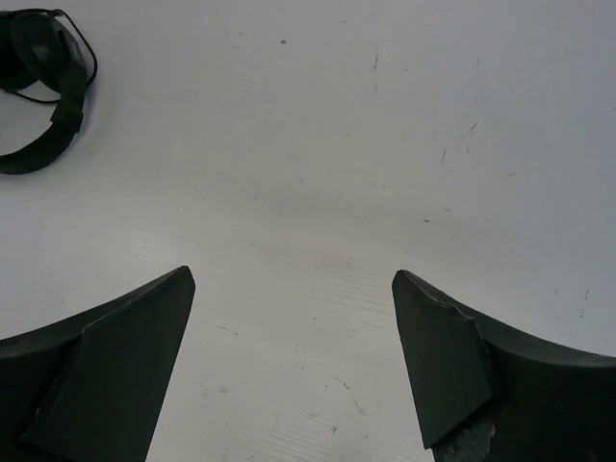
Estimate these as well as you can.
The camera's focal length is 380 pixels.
How far is the headphones at x=39, y=50 displaced sideways from the gripper fingers? (Unit: inches) Answer: left by 11.2
How far should I advance the hand so its fingertips are level with the headphones at x=39, y=50? (Unit: inches) Answer: 12.8
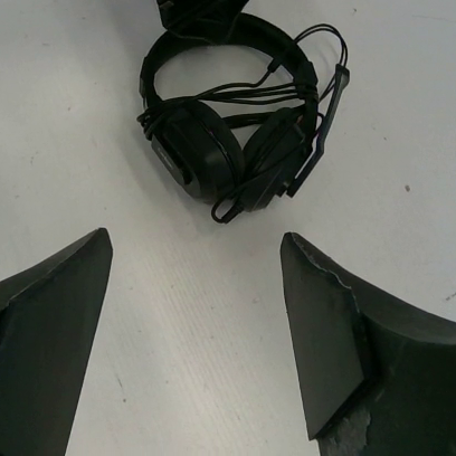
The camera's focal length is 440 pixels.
How far is the headphones at x=195, y=142 displaced sideways from the gripper fingers? (Unit: inches) Answer: left by 0.4
How far should I advance the hand so its fingertips are level with the headphones at x=195, y=142? (Unit: inches) Answer: 6.3
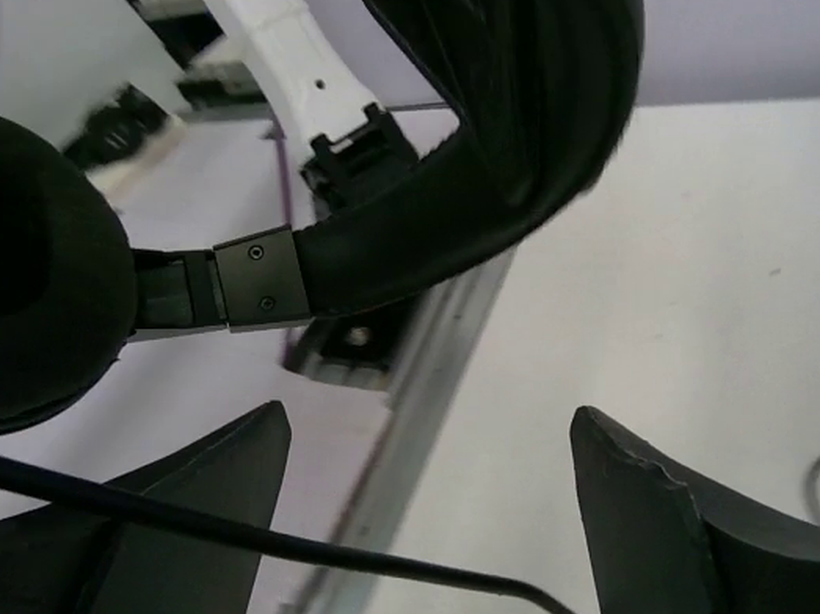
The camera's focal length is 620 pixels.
How far is the earcup at x=44, y=281 displaced sideways from the gripper fingers? (Unit: inches) Answer: left by 3.3
How far should I advance the hand so its fingertips are level with the headphones at x=529, y=49? (Unit: inches) Answer: 1.5
